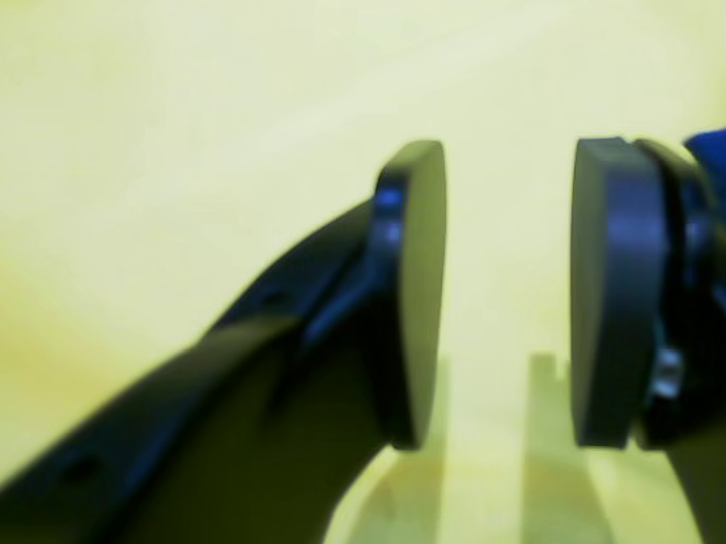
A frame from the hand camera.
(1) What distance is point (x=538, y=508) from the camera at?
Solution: 17.9 centimetres
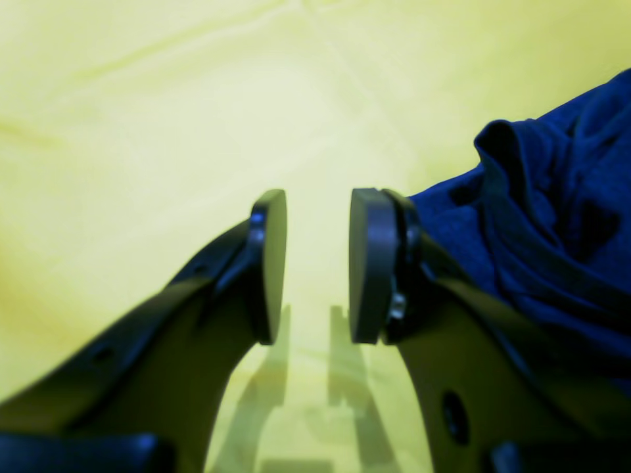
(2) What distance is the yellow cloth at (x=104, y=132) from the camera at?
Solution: 23.8 centimetres
